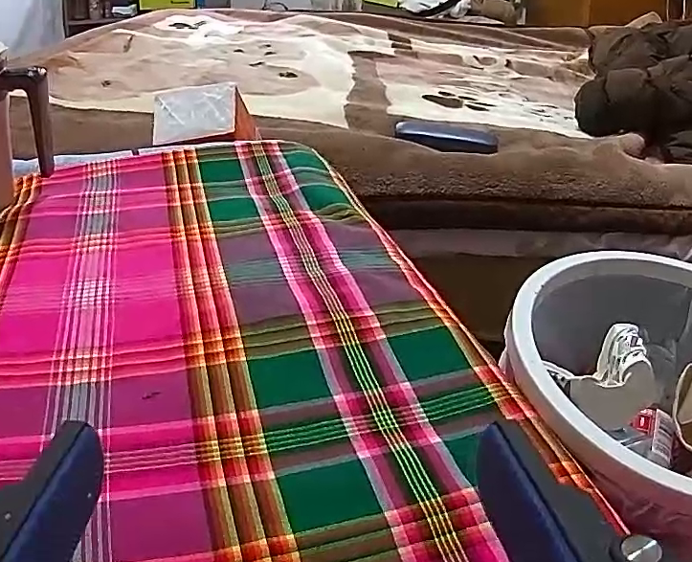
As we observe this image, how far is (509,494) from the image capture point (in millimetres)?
100

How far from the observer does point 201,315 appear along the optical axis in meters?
0.323

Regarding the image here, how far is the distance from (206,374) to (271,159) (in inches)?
10.95

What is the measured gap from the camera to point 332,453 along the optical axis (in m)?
0.248

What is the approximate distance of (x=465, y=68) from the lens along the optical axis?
1.302 meters

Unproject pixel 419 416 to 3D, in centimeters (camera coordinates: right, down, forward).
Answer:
(3.5, 6.4, 27.2)

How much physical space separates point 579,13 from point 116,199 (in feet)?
6.810

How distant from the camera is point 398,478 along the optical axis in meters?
0.236

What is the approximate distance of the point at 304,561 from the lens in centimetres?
19.9

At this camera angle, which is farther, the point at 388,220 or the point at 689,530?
the point at 388,220

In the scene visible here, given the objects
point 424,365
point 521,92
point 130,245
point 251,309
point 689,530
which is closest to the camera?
point 689,530

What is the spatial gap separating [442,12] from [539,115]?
154.1 centimetres

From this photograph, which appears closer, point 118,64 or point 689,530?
point 689,530

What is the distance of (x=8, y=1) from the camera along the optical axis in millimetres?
1804

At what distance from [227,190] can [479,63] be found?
1.074 meters

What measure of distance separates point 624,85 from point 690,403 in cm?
71.5

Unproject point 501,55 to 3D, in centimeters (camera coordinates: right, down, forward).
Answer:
(43.0, -60.6, 148.2)

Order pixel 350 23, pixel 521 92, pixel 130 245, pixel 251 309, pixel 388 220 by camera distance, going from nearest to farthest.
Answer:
pixel 251 309
pixel 130 245
pixel 388 220
pixel 521 92
pixel 350 23

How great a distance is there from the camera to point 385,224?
0.691 m

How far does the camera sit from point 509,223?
0.689 metres

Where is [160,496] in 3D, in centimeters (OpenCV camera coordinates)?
(-7.3, 8.7, 21.8)

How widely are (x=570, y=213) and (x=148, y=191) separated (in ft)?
1.619

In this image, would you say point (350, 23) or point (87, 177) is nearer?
point (87, 177)
